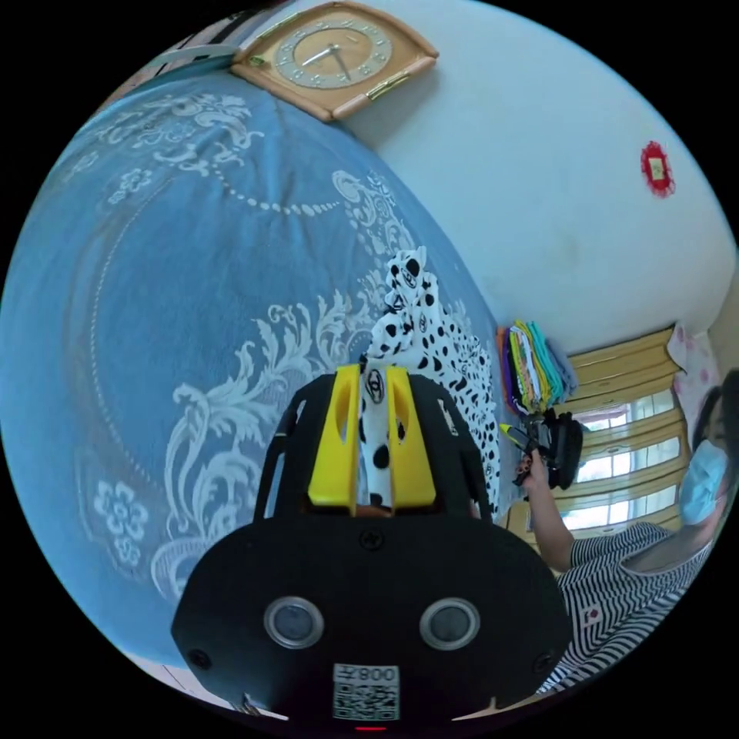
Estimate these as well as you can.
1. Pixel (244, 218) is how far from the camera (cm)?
About 17.8 centimetres.
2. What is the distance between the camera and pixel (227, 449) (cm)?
Close to 14.3 centimetres.
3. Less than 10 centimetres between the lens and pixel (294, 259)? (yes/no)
no
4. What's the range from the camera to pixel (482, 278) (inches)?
The camera is 37.1 inches from pixel (482, 278).
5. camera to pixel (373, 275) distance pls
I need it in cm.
Maybe 33.8 centimetres.
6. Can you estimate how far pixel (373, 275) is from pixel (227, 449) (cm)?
About 32.0 centimetres apart.
